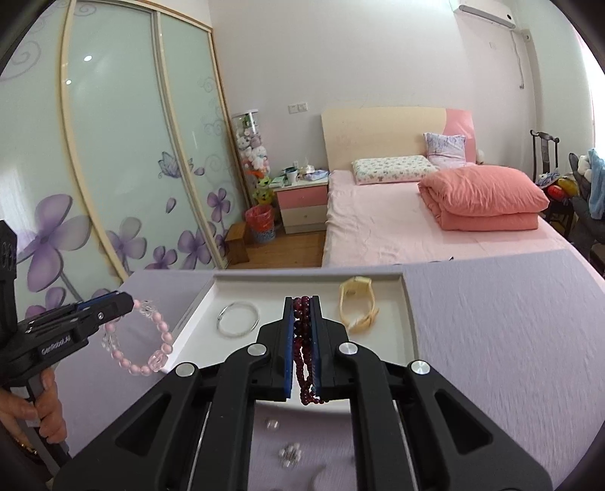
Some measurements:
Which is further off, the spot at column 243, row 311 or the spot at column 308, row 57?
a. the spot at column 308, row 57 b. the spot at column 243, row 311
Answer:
a. the spot at column 308, row 57
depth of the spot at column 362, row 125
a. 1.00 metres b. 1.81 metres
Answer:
b. 1.81 metres
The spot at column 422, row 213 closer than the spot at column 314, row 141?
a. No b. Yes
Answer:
b. Yes
